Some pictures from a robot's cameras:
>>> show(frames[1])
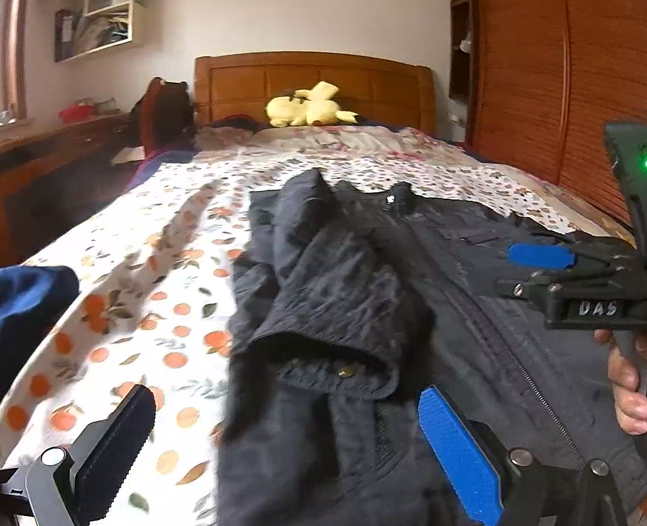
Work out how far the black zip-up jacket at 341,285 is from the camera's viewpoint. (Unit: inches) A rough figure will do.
12 inches.
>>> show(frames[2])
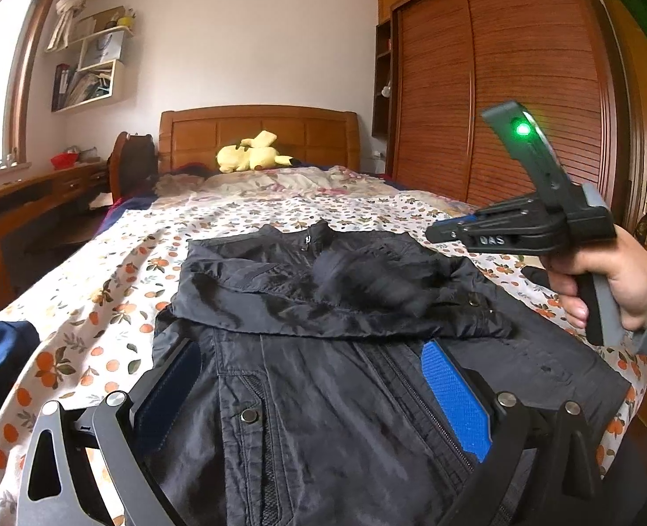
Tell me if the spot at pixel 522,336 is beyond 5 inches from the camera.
Yep.
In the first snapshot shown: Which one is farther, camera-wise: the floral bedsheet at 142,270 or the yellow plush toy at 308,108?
The yellow plush toy.
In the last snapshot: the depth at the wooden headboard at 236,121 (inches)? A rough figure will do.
64 inches.
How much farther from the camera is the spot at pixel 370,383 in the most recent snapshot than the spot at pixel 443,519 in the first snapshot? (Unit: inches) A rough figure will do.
5 inches.
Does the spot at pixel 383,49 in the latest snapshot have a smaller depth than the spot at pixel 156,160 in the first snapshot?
Nope.
